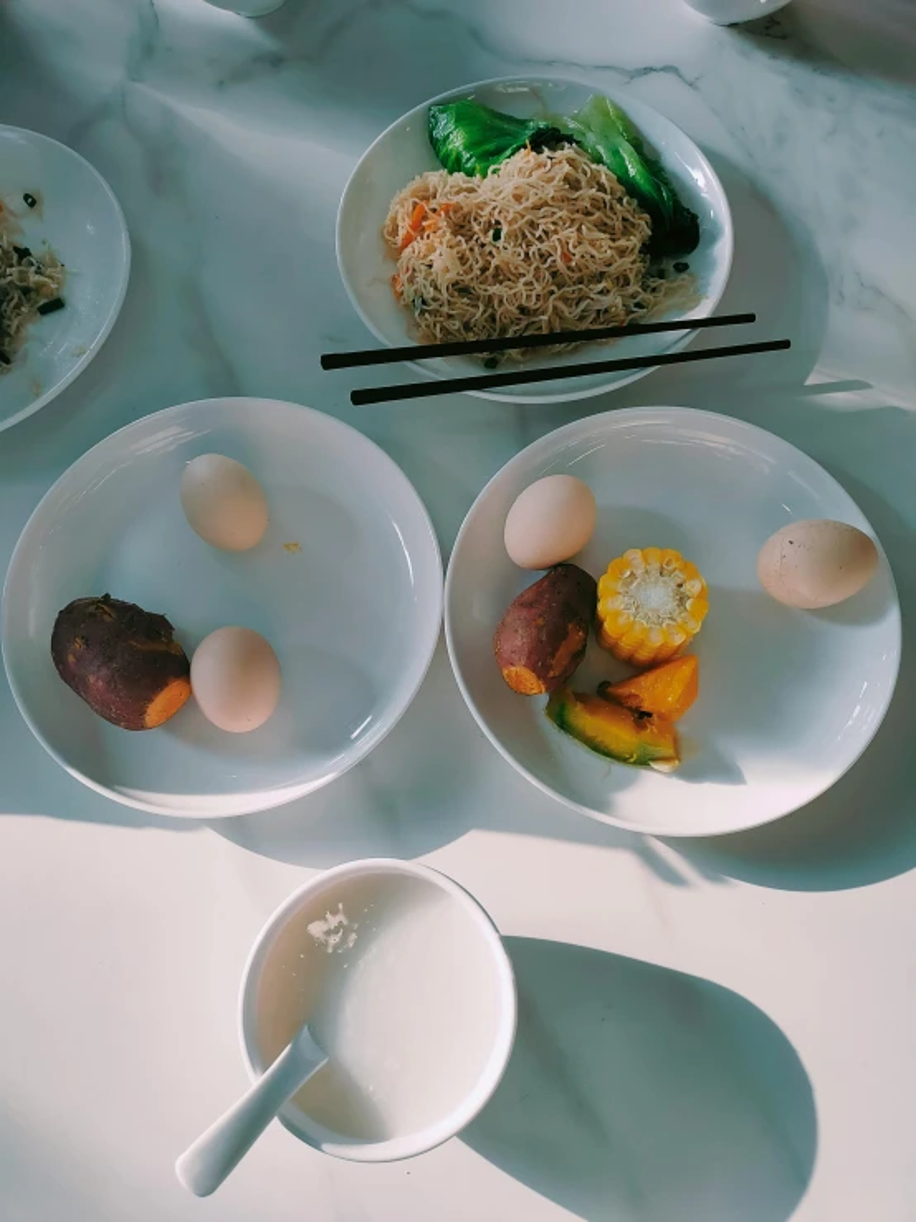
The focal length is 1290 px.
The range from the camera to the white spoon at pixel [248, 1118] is 0.541 m.
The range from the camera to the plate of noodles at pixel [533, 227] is 0.731 m.
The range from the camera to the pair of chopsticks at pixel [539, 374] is 0.684 m.
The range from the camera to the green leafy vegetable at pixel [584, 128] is 0.758 m.
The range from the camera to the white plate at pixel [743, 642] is 0.673 m.
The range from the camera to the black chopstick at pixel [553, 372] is 0.687 m.
